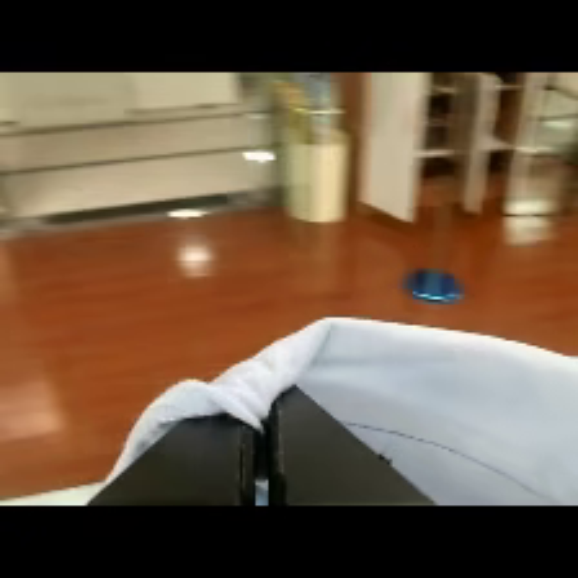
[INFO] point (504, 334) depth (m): 1.9
